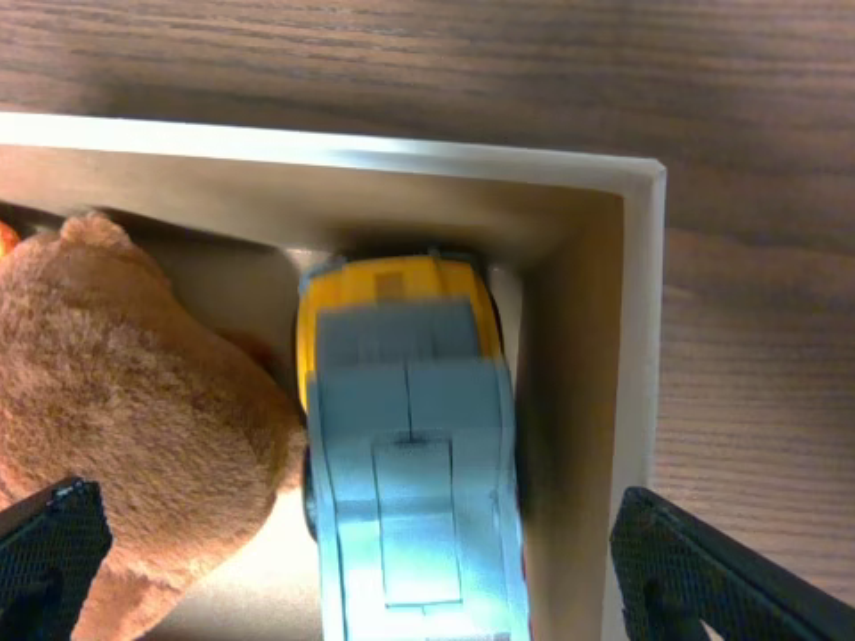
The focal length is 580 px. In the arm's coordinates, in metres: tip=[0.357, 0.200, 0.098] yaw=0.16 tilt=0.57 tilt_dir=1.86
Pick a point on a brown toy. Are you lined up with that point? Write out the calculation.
Brown toy: pixel (84, 385)
Where the gripper would land: (364, 495)
Error right in the picture ≈ -0.063 m
Error up in the picture ≈ 0.023 m
Picture right, in the arm's axes = (cos(yaw), sin(yaw)) = (cos(0.16), sin(0.16)) = (0.987, 0.159)
Picture up, in the arm's axes = (-sin(yaw), cos(yaw)) = (-0.159, 0.987)
Move = error right × picture right + error up × picture up = -0.063 × (0.987, 0.159) + 0.023 × (-0.159, 0.987) = (-0.066, 0.013) m
New position = tip + move = (0.357, 0.200) + (-0.066, 0.013) = (0.291, 0.213) m
Distance to move = √((-0.066)² + 0.013²) = 0.067 m
Lined up (within 0.02 m)? 0.067 ≥ 0.02, so no
